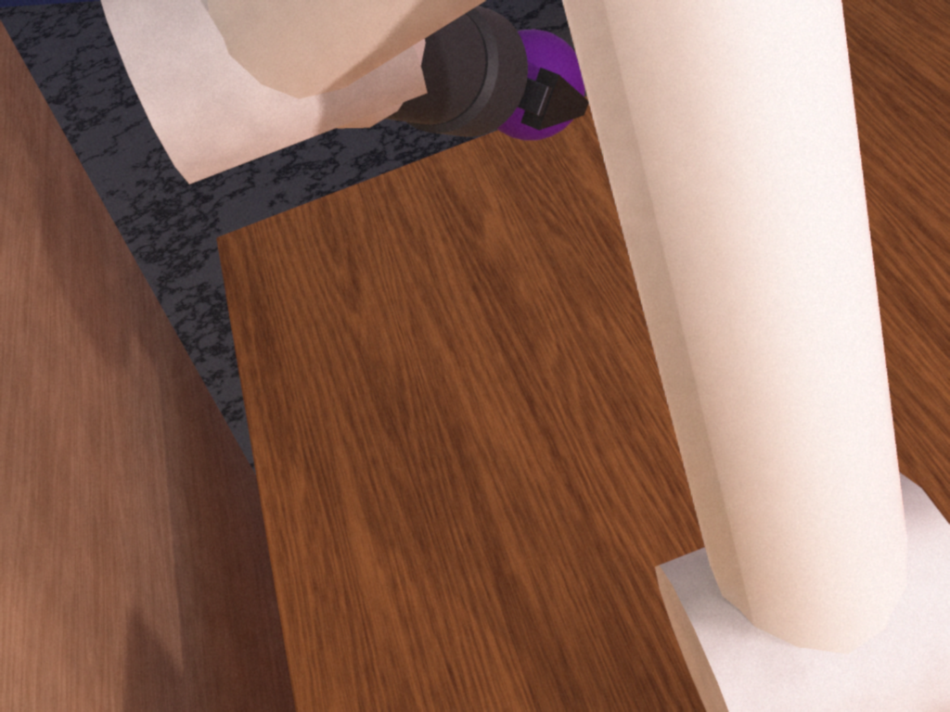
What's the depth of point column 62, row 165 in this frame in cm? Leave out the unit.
112.2
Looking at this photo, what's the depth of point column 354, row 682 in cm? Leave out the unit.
81.8
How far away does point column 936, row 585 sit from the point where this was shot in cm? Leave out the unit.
50.5
